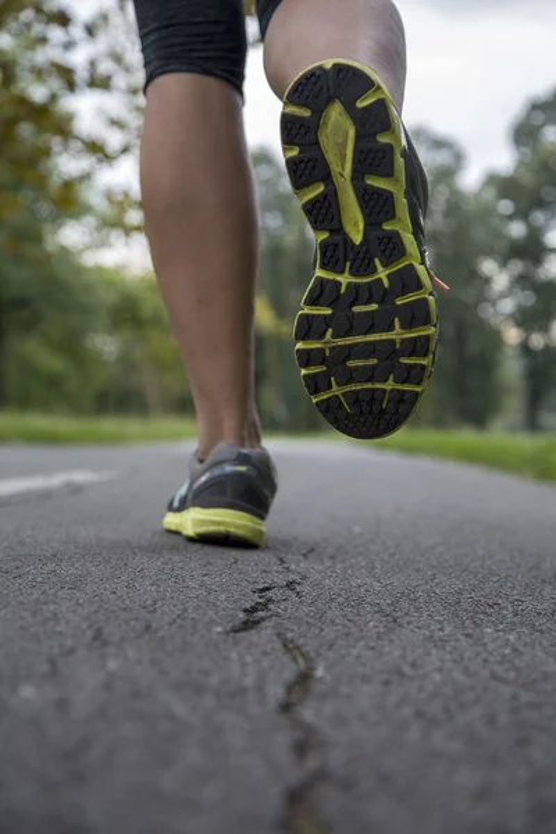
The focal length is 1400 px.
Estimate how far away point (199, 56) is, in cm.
117.2
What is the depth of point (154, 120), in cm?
118.0
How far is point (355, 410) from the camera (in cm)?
104.0
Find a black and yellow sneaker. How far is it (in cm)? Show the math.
Position in the image: (360, 252)
Edges: (341, 60), (380, 435)
Size in pixels = sqrt((380 - 341)^2 + (435 - 60)^2) = 377 px
True size: about 27.0 cm
Depth = focal length * true size / size in pixels = 1400 * 27.0 / 377 = 100.3 cm
